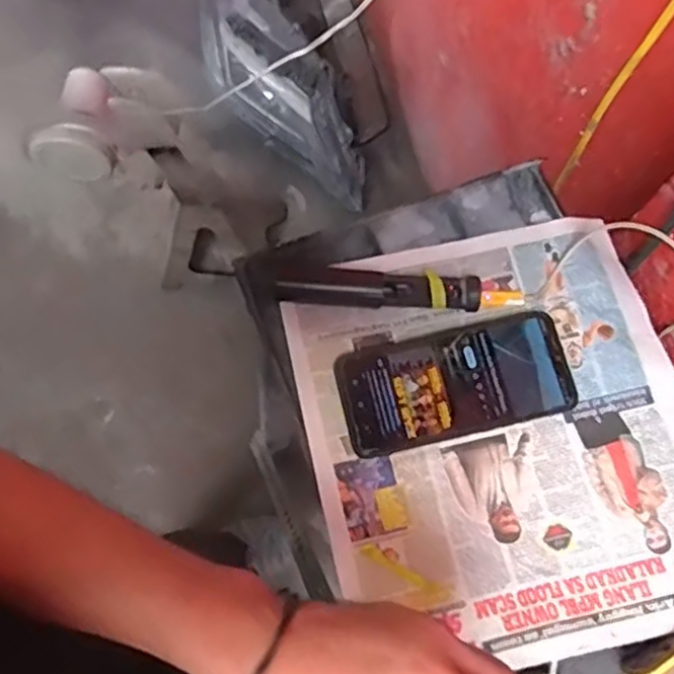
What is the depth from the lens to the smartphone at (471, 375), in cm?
51.5
